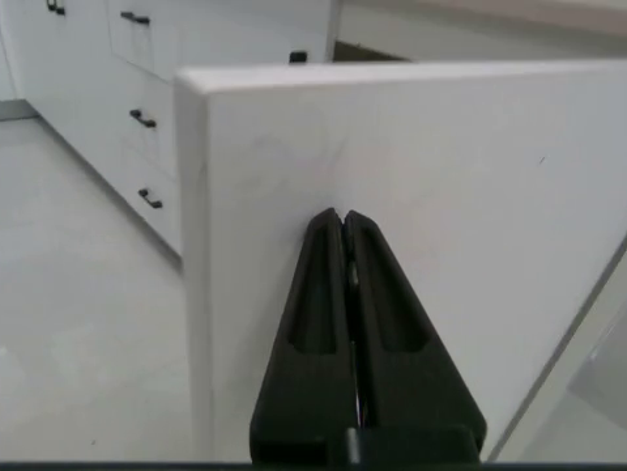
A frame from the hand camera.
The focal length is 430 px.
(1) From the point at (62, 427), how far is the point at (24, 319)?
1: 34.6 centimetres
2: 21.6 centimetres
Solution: 1
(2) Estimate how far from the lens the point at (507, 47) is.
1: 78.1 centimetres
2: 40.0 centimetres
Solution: 2
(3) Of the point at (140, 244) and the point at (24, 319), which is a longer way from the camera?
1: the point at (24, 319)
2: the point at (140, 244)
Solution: 2
